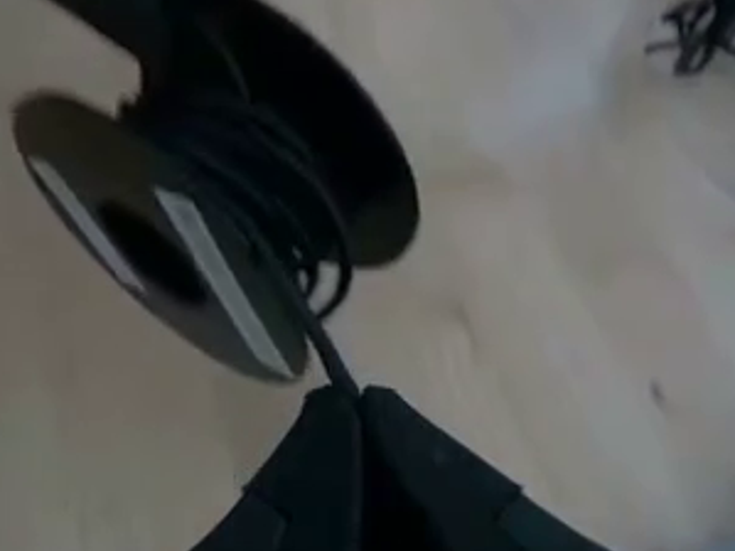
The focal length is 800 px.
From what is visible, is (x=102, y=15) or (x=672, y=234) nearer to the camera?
(x=102, y=15)

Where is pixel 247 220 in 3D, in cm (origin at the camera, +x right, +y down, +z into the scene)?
(-2.0, -0.9, 13.4)

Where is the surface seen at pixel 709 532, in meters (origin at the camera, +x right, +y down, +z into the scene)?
(0.100, 0.076, 0.247)

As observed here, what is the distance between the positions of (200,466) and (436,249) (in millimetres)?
106

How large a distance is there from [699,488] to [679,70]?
16.7cm

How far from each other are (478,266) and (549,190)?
47 mm

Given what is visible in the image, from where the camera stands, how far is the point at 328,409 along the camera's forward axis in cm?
9.6

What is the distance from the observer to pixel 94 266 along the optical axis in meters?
0.229

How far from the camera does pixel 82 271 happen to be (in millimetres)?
228

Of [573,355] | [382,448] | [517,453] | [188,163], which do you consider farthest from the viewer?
[573,355]

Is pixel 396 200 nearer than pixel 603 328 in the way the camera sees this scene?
Yes

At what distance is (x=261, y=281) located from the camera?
139mm

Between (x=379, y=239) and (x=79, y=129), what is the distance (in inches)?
2.19

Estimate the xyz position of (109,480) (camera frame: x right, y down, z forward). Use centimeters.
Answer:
(-6.7, 5.4, 20.3)

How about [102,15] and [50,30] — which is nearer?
[102,15]

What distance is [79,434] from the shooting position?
0.676 feet

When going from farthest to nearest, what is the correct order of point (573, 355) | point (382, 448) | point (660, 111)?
point (660, 111) > point (573, 355) > point (382, 448)

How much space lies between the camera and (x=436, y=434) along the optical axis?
0.091 meters

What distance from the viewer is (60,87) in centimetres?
25.5

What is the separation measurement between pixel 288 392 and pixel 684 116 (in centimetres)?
20.4

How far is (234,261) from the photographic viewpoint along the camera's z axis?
135 millimetres

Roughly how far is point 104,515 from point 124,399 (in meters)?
0.031

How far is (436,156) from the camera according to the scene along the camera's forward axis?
0.287 metres
